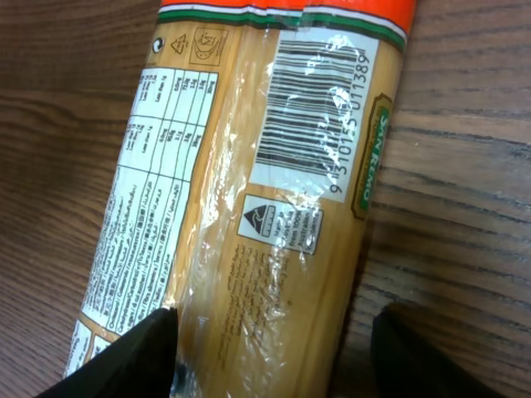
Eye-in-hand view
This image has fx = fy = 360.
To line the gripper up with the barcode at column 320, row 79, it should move 11 mm right and 60 mm up.
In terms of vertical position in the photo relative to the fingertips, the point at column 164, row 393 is further down.
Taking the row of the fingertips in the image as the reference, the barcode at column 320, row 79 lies above it.
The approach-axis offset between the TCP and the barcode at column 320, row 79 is 26 mm.
